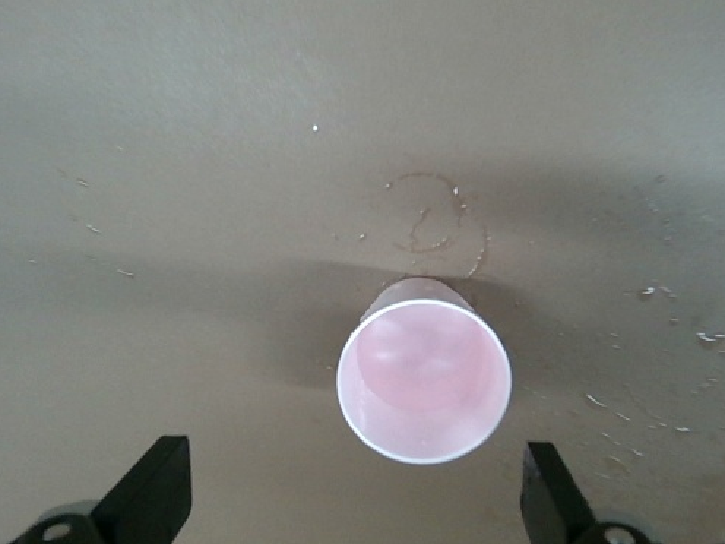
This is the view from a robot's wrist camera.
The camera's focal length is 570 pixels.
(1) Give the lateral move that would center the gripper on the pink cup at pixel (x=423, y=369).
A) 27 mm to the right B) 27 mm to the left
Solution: A
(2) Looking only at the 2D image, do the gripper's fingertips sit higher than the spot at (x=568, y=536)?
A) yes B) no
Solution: A
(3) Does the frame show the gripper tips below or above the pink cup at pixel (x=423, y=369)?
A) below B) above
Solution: A
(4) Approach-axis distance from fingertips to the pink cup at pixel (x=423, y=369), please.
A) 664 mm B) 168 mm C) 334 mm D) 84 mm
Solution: B
